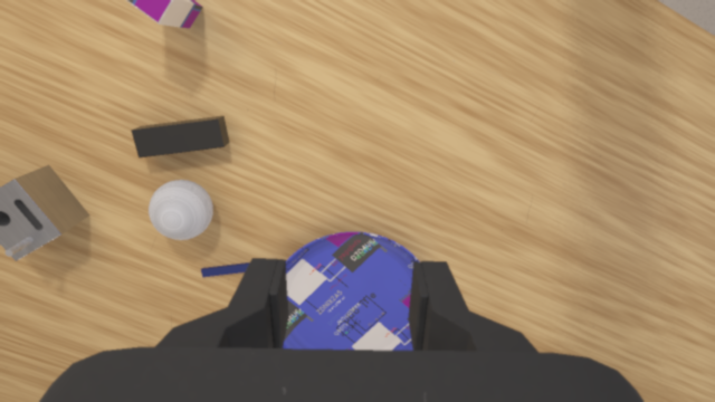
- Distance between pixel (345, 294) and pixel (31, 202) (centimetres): 30.5
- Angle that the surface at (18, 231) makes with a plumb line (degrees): 90
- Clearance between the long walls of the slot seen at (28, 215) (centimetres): 0.8
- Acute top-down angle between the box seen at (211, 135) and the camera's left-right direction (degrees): 7
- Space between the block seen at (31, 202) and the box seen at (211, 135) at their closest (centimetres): 8.9
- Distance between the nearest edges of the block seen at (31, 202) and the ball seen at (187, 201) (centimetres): 7.4
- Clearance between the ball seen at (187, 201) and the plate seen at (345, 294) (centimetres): 8.3
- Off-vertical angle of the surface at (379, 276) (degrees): 90
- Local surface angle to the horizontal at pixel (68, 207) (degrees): 90
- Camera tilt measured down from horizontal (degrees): 72
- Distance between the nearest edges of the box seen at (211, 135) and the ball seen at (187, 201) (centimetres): 2.5
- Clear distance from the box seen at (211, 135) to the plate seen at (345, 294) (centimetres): 12.4
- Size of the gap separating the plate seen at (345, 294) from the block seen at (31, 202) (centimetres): 19.3
